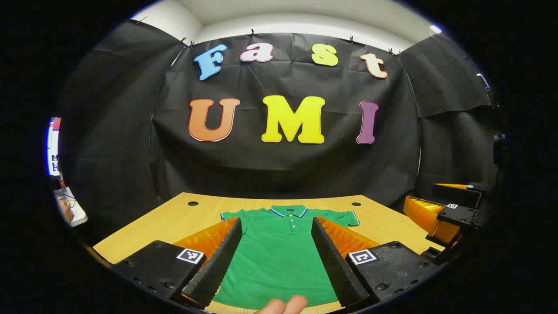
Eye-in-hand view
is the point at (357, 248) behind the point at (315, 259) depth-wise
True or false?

False.

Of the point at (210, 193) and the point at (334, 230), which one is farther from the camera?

The point at (210, 193).

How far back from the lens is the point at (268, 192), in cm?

Around 71 centimeters.

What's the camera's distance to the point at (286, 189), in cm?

Around 72 centimeters.

